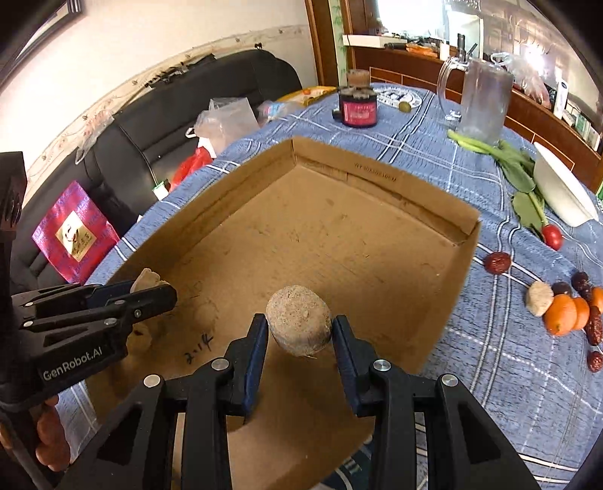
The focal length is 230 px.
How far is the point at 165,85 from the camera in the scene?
0.670m

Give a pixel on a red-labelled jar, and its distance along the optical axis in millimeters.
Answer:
(358, 109), 273 millimeters

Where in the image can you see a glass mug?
(486, 102)

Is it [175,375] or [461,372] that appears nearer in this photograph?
[461,372]

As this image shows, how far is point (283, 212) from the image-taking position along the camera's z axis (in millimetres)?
211

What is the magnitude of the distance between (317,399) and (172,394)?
0.089 meters

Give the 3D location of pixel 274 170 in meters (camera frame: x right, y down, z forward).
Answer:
(-0.025, -0.096, 0.235)

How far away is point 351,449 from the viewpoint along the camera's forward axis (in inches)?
3.06

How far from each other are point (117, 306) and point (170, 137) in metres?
0.958

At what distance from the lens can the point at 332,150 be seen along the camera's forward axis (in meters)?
0.204

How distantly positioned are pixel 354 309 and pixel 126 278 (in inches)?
7.62

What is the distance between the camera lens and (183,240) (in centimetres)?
19.8

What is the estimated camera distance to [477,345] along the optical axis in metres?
0.119

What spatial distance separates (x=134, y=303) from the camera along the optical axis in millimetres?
112

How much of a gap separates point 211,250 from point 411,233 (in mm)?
175

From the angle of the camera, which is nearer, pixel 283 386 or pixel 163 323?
pixel 283 386

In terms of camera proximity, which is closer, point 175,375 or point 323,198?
point 175,375

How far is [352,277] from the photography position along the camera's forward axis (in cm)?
16.4

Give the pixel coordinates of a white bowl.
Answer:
(562, 192)

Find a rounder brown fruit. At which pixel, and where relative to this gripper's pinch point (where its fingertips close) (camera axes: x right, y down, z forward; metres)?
(300, 319), offset (0.000, -0.009, -0.025)

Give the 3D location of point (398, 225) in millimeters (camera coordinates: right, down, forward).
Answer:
(86, -30, 184)

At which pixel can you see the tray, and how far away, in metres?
(377, 177), 0.187 metres
